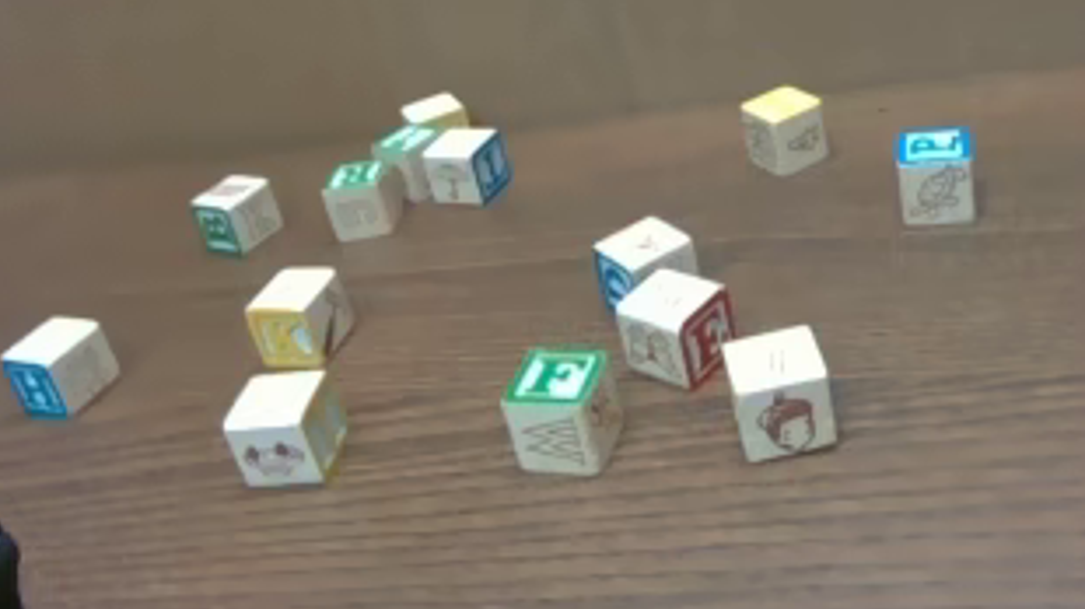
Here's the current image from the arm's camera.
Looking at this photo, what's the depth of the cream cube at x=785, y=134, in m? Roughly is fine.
From the lens, the cream cube at x=785, y=134 is about 0.54 m away.
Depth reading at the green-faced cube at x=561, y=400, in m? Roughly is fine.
Measured from the camera, the green-faced cube at x=561, y=400 is 0.38 m away.
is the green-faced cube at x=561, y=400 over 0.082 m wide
No.
